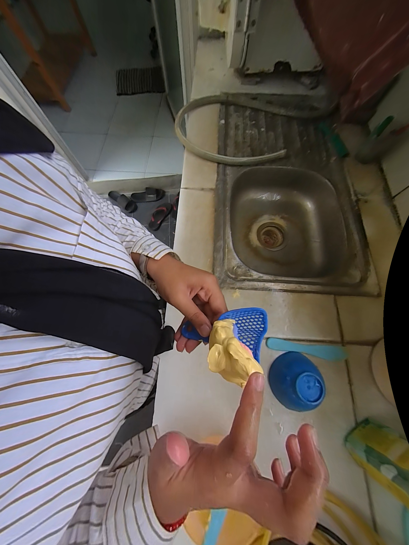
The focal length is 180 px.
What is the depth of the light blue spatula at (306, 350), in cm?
39.4
